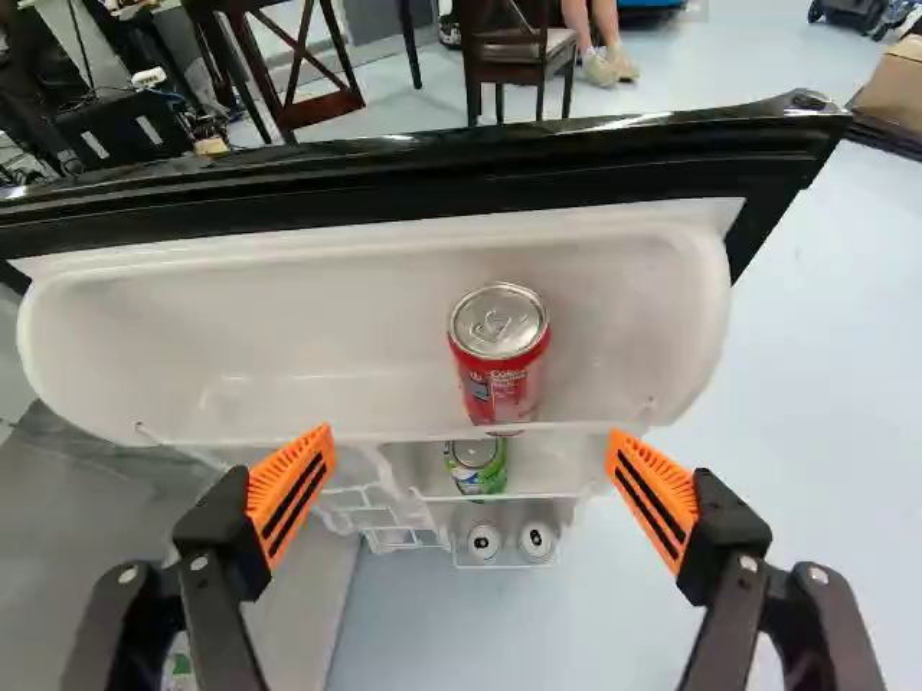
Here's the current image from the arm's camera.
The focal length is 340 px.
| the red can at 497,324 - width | 46 mm |
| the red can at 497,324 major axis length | 88 mm |
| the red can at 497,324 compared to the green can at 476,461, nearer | The red can |
